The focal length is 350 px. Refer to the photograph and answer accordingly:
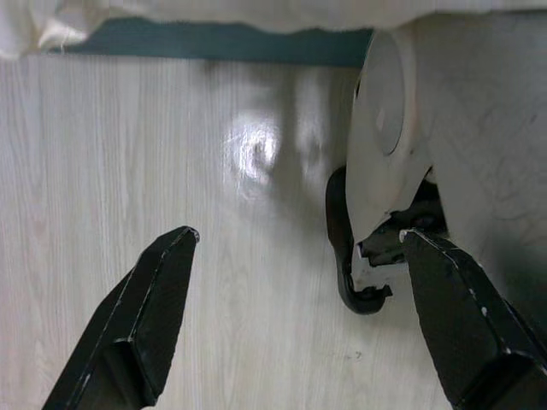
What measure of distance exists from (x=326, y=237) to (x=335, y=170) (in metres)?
0.097

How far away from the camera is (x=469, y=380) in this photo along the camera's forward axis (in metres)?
0.072

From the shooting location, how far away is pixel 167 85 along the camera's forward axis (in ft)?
1.525

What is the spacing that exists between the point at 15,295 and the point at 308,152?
0.477 m

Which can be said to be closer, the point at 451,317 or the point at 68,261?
the point at 451,317

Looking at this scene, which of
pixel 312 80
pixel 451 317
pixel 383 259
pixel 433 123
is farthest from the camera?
pixel 312 80

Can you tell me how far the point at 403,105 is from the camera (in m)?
0.163

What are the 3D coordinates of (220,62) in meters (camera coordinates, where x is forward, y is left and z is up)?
(0.458, 0.073, 0.184)

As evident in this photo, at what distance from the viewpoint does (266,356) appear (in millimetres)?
536

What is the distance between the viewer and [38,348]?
1.740 ft

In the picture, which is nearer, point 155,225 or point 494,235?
point 494,235

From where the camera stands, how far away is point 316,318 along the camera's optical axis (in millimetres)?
523

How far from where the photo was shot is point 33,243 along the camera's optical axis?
1.647 ft

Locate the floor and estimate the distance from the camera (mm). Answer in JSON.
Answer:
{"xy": [86, 153], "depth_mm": 478}

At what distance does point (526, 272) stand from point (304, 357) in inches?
19.76

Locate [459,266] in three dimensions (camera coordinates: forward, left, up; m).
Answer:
(0.081, -0.043, -0.015)

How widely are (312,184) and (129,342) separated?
428mm

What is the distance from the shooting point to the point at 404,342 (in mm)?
524
